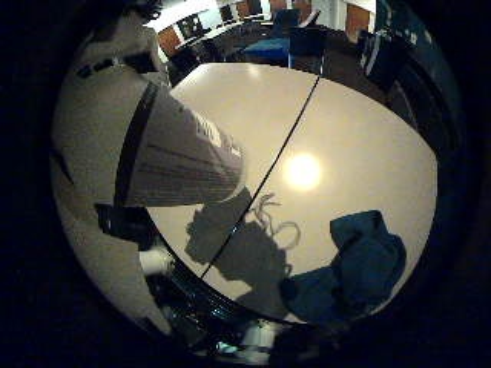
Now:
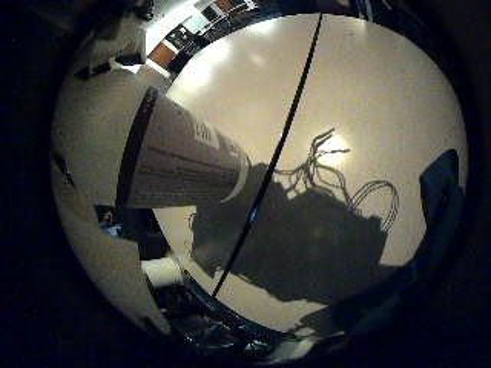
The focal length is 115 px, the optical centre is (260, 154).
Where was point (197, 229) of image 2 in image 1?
[197, 231]
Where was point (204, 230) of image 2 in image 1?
[204, 232]
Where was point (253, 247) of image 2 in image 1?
[234, 243]
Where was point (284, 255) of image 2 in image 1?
[249, 248]
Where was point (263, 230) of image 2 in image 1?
[240, 234]
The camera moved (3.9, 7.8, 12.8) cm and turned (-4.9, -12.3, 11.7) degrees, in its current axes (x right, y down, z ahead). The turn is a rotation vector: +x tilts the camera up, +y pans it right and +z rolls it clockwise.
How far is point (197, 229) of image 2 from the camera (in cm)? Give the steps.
Same point in image 1: (197, 231)
Lens distortion: too large to triangulate
Estimated depth ≈ 15.3 cm
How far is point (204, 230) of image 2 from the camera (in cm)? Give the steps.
Same point in image 1: (204, 232)
Lens distortion: too large to triangulate
Estimated depth ≈ 14.5 cm
